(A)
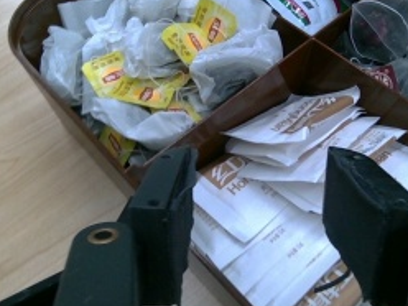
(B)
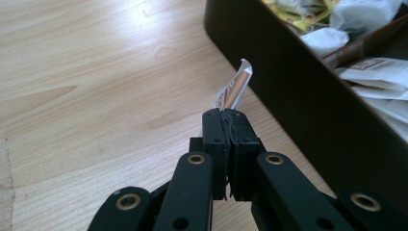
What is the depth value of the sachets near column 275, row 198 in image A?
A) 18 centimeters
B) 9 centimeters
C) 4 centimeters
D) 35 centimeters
A
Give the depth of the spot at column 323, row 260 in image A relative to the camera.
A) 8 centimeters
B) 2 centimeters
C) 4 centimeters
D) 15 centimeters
D
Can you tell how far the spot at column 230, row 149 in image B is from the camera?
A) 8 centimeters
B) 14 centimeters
A
